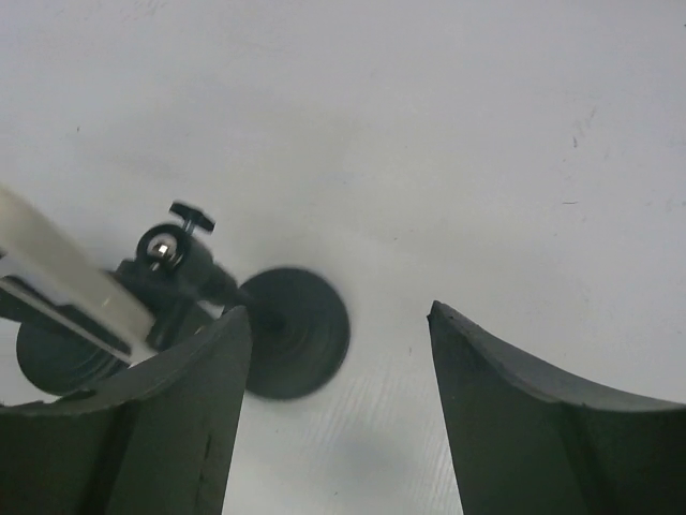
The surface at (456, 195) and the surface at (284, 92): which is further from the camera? surface at (284, 92)
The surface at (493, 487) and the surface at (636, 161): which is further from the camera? surface at (636, 161)
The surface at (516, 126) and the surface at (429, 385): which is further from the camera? surface at (516, 126)
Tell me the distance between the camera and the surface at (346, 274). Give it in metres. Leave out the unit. 0.367
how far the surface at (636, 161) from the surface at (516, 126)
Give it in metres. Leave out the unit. 0.111
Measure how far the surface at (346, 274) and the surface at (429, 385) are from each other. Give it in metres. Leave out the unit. 0.115
